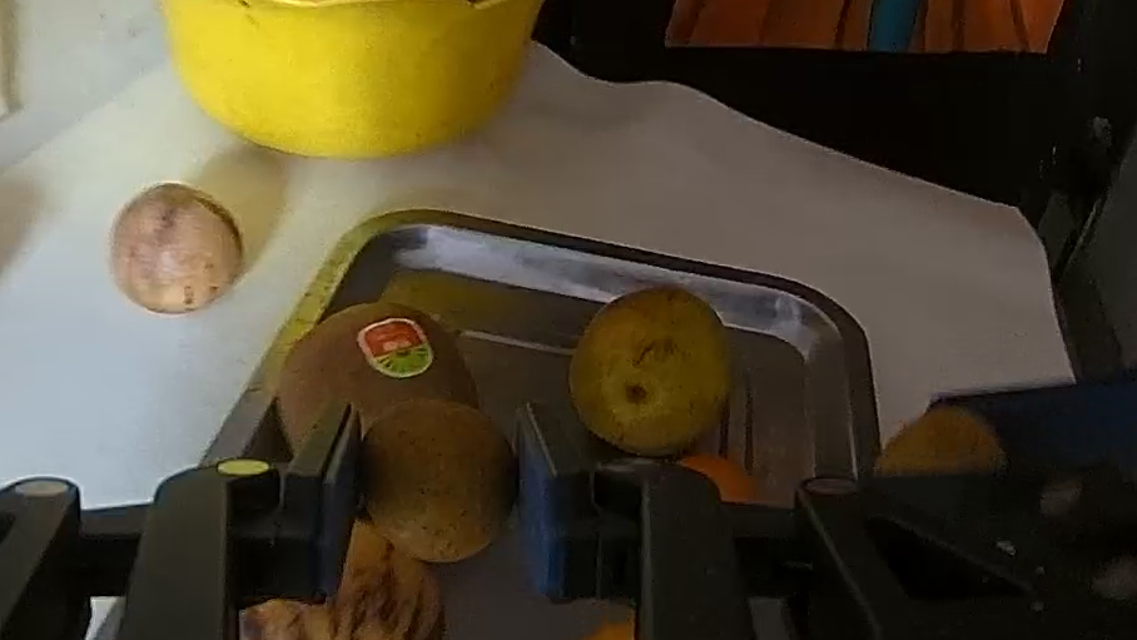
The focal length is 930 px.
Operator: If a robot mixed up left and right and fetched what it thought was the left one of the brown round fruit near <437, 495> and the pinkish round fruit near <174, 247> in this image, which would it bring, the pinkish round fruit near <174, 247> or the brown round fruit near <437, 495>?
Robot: the brown round fruit
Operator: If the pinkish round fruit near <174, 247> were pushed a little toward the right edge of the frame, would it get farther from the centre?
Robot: no
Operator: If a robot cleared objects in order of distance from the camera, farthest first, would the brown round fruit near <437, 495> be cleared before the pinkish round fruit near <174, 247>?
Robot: no
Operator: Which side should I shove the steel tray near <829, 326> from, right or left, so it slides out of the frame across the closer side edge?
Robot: left
